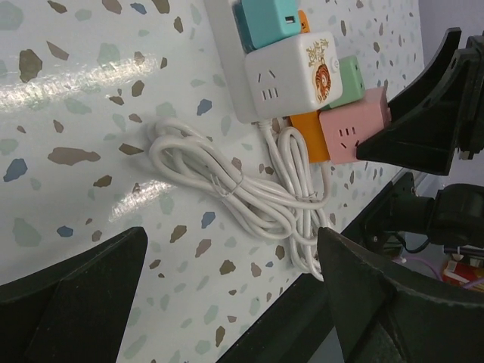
If you cropped rows off the bottom of the photo one at a time, which of the orange block at [306, 122] or the teal plug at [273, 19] would disappear first?

the orange block

Suppose a haze effect is added that grows stronger toward the bottom of the picture; which of the teal plug or the orange block at [306, 122] looks hazier?

the orange block

